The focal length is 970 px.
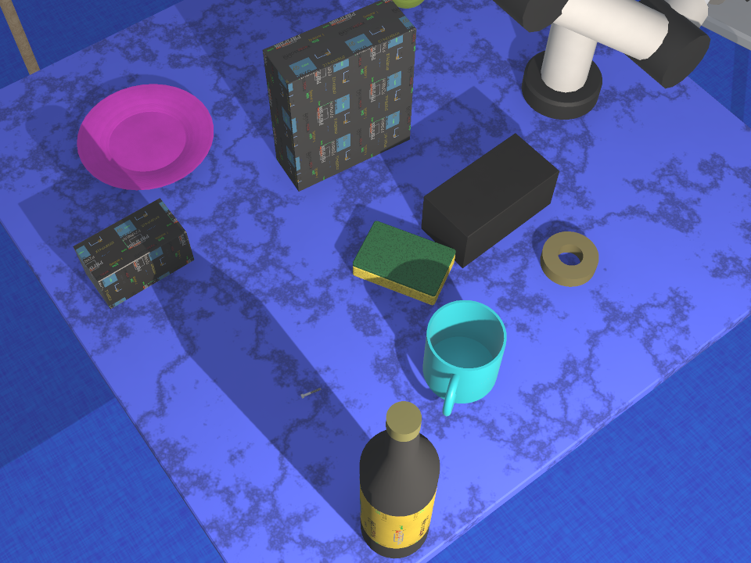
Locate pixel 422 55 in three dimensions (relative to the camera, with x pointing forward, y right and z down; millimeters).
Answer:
(1432, 70, -334)

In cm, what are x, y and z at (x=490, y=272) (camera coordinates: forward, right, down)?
(124.1, 14.7, -1.2)

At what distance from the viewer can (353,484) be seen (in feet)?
3.595

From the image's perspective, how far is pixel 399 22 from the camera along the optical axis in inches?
46.22

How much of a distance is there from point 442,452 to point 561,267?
11.26 inches

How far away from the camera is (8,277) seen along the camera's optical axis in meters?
2.136

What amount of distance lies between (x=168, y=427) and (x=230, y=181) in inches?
14.07

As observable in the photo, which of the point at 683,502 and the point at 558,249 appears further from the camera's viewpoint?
the point at 683,502

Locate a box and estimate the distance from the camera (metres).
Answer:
(489,199), 1.210 metres

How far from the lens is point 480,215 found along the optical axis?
119.7 cm

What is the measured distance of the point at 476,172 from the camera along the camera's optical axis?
48.47 inches

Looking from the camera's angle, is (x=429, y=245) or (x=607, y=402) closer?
(x=607, y=402)

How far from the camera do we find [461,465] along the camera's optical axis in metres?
1.108

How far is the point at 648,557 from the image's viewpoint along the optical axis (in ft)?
6.012

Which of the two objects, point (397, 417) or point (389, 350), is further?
point (389, 350)

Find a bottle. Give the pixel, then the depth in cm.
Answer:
(398, 484), 87.8 cm

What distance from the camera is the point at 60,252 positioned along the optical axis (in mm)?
1250

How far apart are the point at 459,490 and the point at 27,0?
204.6cm

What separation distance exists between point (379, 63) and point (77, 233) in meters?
0.450
